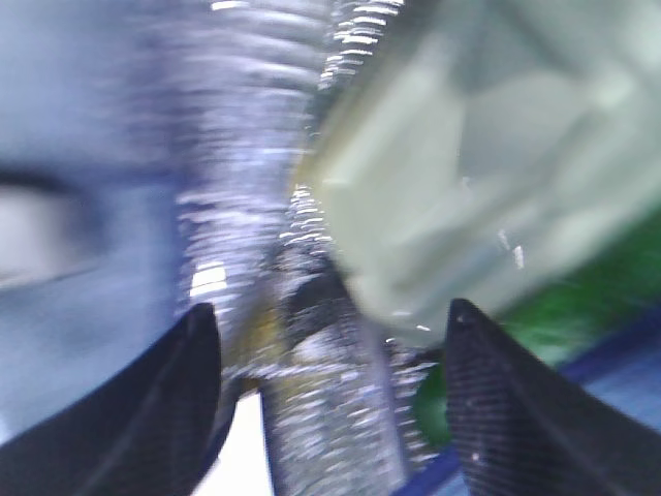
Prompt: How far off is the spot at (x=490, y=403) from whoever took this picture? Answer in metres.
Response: About 0.090 m from the camera.

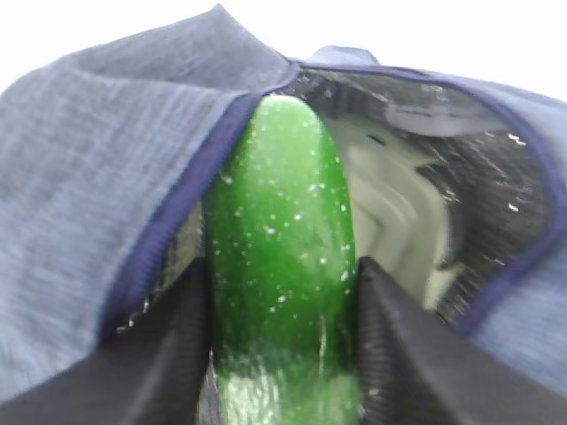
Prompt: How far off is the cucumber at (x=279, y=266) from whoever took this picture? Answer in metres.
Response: About 0.097 m from the camera.

